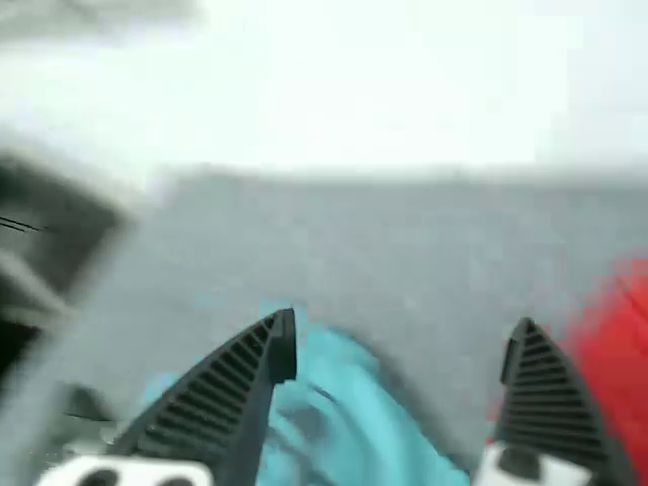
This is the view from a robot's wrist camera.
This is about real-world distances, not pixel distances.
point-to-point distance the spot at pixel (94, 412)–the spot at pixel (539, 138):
50.1cm
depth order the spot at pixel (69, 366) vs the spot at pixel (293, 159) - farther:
the spot at pixel (293, 159)
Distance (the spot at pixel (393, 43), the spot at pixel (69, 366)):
43.9cm
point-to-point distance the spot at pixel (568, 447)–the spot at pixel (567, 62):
41.9cm
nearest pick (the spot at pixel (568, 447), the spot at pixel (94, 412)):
the spot at pixel (568, 447)
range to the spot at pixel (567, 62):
40.7cm
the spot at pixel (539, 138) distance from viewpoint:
47.4cm
